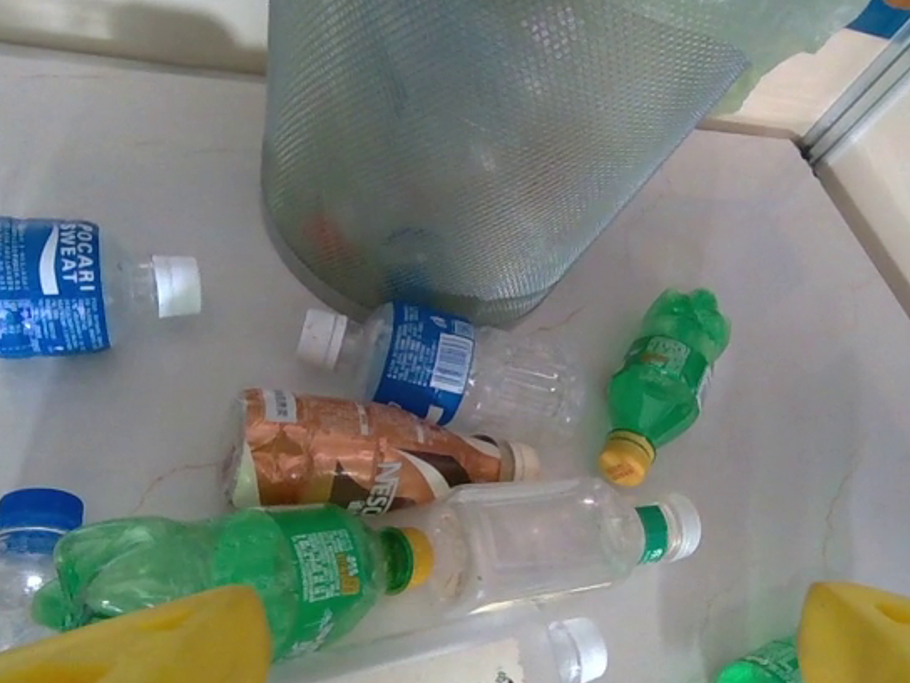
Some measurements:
In a top-to-bottom list of what's in the photo, would the blue cap at (35, 508) be placed ahead of the green bottle at (659, 384)?
=> no
If air were blown at the green bottle at (659, 384) from the photo's middle outward, which way would the green bottle at (659, 384) be pushed, right or left?
=> right
Starting at the green bottle at (659, 384) in the picture, which direction, right or left, leads horizontally to the white-labelled bottle at (470, 379)?
=> left
Would nudging the blue cap at (35, 508) rightward in the camera's view give it more room from the white-labelled bottle at (470, 379)?
=> no
